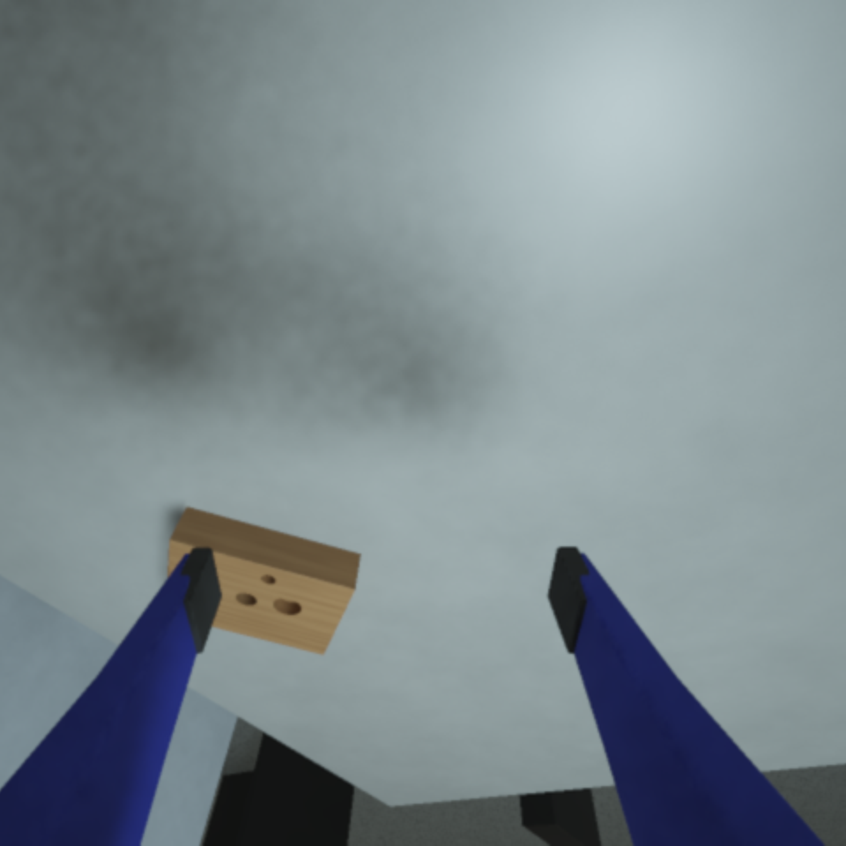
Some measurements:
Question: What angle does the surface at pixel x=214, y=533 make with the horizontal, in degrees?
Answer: 90

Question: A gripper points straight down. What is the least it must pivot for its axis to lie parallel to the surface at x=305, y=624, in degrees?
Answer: 90

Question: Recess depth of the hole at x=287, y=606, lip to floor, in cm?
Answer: 0.9

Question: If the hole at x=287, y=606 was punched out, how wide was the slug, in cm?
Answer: 1.7

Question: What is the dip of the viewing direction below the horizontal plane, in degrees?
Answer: 51

